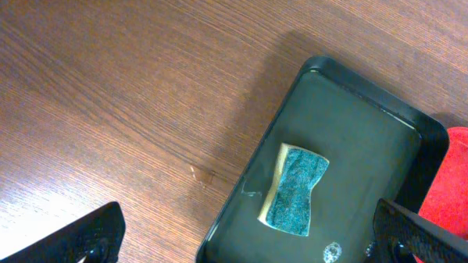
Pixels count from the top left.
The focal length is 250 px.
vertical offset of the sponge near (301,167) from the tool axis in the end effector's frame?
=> It's 9.2 centimetres down.
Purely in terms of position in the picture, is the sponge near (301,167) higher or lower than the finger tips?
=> In the picture, the sponge near (301,167) appears higher than the finger tips.
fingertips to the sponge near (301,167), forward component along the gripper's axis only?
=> Still 15.8 centimetres.
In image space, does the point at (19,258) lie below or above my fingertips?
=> The point at (19,258) appears below the fingertips in the 2D image.
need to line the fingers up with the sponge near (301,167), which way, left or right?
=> My answer: right.
